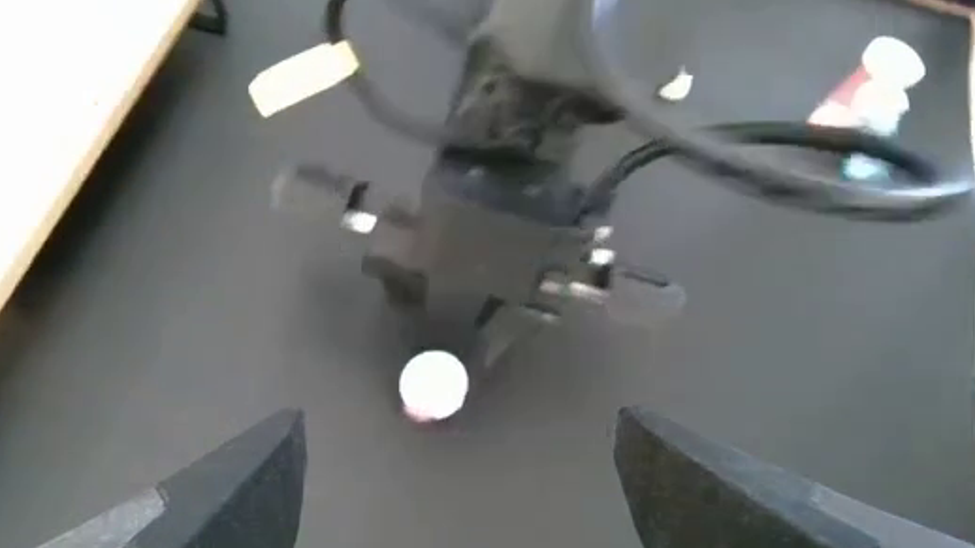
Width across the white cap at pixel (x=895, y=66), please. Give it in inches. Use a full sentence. The real-world width of the white cap at pixel (x=895, y=66) is close to 1.3in.
